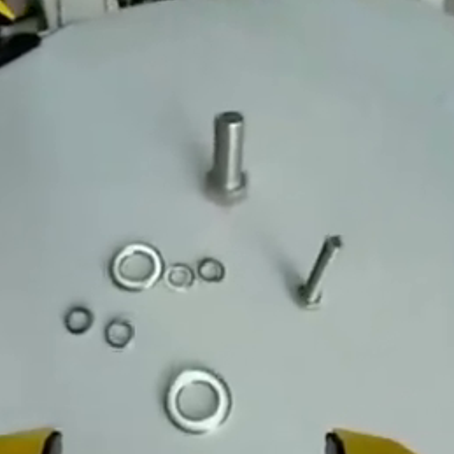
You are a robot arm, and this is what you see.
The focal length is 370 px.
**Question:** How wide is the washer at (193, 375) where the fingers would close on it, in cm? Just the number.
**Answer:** 3.4

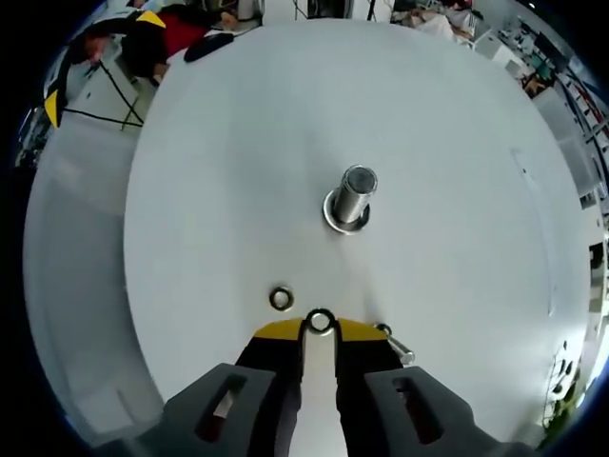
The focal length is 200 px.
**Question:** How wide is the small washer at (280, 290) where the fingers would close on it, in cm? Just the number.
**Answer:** 1.9

